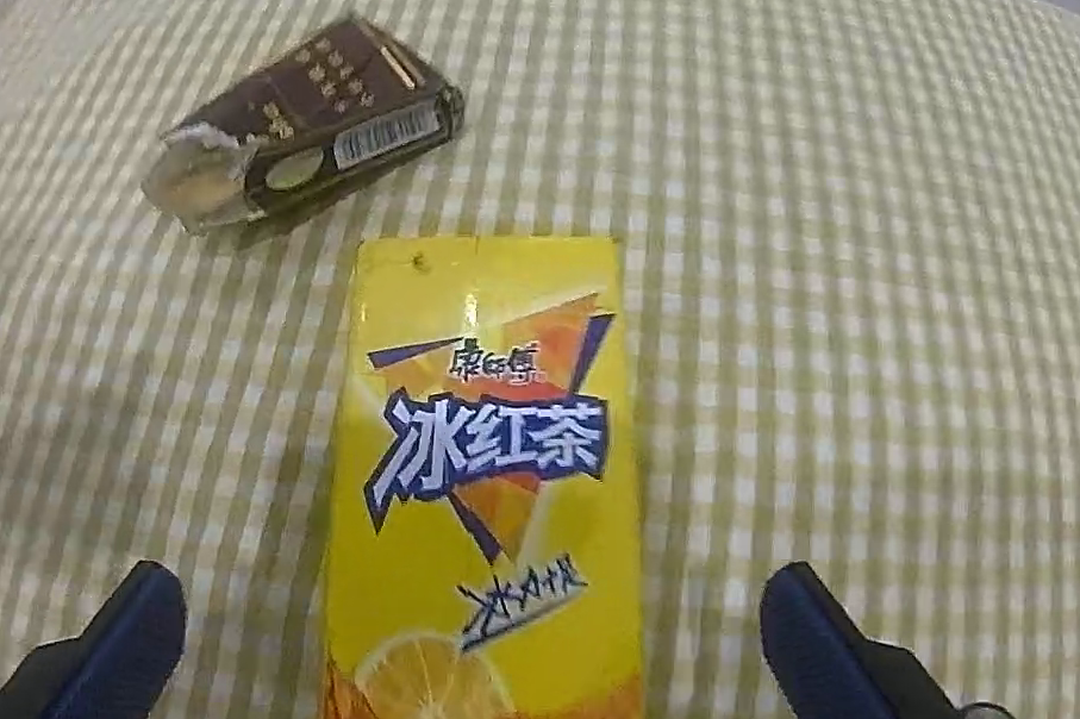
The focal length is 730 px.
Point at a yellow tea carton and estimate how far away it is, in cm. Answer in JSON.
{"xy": [487, 570], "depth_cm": 11.9}
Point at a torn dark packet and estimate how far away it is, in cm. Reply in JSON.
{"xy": [303, 130], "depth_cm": 18.4}
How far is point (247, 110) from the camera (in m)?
0.186
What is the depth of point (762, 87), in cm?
20.8
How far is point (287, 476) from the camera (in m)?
0.166
